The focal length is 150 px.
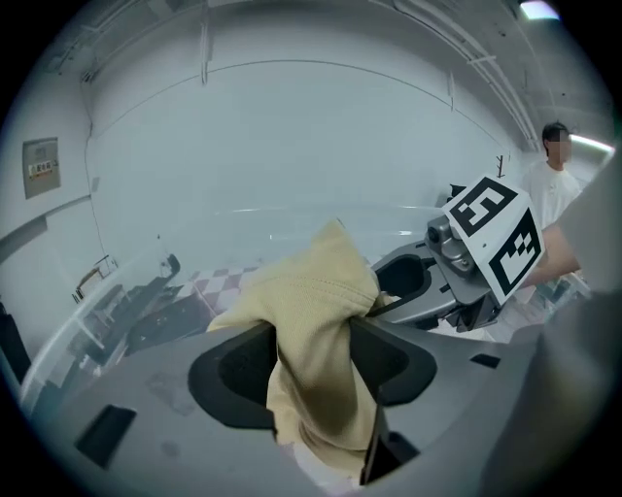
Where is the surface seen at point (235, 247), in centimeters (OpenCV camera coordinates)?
(-34.2, -0.4, 59.9)

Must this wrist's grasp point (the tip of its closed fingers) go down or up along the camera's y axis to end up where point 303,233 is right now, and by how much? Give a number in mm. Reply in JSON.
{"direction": "up", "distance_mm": 114}

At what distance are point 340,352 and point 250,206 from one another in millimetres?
594

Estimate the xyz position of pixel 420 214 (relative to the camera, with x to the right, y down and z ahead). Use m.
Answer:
(0.511, -0.164, 0.607)

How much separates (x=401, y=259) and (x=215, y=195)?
26.58 inches

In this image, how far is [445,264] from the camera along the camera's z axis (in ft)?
0.412

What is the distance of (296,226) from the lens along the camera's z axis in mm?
595

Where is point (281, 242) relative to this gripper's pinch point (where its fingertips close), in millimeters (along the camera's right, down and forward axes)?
(-145, -78, 499)

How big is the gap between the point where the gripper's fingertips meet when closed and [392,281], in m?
0.122

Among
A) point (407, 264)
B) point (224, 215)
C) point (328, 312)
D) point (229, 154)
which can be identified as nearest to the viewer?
point (328, 312)

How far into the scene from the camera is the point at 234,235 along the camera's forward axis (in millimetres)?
584

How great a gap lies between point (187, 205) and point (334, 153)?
26.41 inches

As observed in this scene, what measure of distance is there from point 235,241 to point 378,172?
66.6 cm

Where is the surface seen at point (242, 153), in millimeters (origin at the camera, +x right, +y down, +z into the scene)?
(-277, -366, 480)

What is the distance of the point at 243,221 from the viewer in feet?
1.873

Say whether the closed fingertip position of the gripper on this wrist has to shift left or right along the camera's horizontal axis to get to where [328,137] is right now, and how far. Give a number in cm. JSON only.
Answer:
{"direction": "right", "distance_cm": 4.5}

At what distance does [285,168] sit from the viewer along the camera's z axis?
0.516 m

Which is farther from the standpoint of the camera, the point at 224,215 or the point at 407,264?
the point at 224,215

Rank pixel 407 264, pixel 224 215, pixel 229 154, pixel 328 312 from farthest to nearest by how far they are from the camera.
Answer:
1. pixel 224 215
2. pixel 229 154
3. pixel 407 264
4. pixel 328 312

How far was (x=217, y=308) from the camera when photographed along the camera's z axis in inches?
15.47

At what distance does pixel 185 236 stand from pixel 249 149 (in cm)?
49.4

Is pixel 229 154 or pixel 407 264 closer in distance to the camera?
pixel 407 264

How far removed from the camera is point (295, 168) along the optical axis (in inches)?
20.39

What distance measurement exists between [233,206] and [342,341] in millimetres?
624

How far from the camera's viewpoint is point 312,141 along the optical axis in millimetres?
481

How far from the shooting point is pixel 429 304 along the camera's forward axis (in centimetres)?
10.7

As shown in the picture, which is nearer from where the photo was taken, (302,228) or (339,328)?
(339,328)
